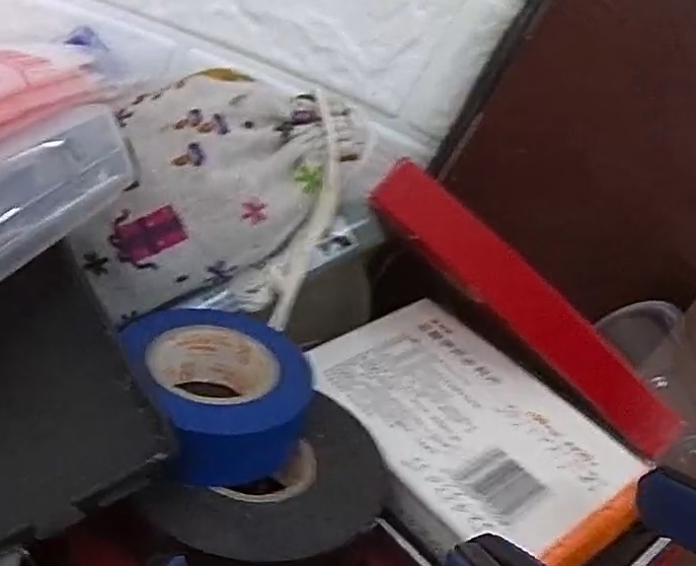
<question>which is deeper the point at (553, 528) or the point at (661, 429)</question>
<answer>The point at (661, 429).</answer>
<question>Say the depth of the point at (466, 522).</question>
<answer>Roughly 8.0 inches.</answer>
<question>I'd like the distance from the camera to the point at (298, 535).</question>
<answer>Roughly 7.3 inches.</answer>
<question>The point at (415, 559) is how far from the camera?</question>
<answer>Roughly 8.2 inches.</answer>
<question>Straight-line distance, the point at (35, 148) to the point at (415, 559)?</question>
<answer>Roughly 6.2 inches.</answer>
